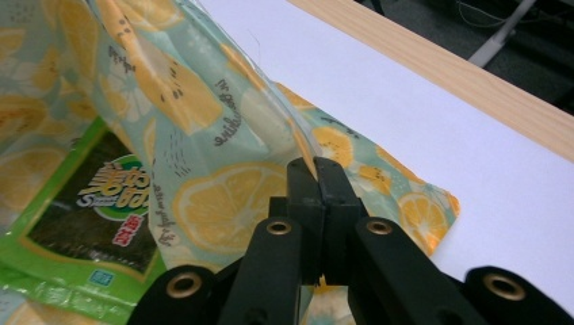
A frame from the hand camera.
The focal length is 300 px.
the pack at pixel 87,224 z-depth: 190mm
true distance the point at 478,182 to the pack at pixel 87,224: 295mm
Euclidean distance the point at 106,279 to the point at 138,34: 140mm
